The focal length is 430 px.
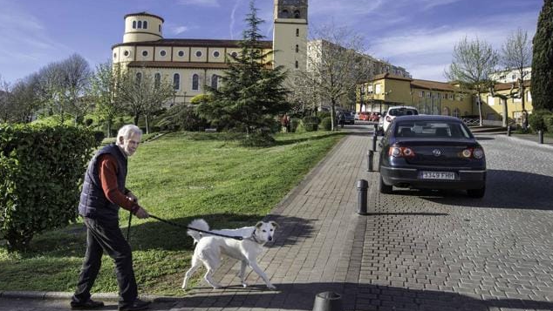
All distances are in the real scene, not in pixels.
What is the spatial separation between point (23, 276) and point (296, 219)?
3.96m

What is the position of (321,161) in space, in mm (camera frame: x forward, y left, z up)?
(14100, -1478, -200)

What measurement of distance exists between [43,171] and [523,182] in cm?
1052

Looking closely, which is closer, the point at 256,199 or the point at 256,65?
the point at 256,199

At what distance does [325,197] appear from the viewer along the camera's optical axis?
893 centimetres

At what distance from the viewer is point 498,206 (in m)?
8.25

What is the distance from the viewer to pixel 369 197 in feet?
29.4

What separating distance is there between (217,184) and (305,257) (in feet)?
21.3

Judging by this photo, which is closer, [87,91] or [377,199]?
[377,199]

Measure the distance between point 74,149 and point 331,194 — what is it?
505 centimetres

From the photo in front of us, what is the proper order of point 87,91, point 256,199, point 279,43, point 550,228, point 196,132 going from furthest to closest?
1. point 279,43
2. point 87,91
3. point 196,132
4. point 256,199
5. point 550,228

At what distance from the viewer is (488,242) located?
19.7 ft

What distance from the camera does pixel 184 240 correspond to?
20.2ft

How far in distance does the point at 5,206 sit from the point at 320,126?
98.5 feet

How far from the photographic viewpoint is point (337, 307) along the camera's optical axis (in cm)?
303

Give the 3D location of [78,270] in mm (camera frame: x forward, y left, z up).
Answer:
(5097, 2338, -1363)

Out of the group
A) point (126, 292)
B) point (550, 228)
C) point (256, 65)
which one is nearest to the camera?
point (126, 292)

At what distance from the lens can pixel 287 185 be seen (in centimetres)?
1015

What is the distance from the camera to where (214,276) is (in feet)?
15.7

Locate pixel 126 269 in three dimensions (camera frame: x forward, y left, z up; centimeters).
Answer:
(390, 135, -103)

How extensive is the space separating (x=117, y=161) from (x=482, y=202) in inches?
286

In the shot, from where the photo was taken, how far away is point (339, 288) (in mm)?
4320

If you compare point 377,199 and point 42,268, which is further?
point 377,199
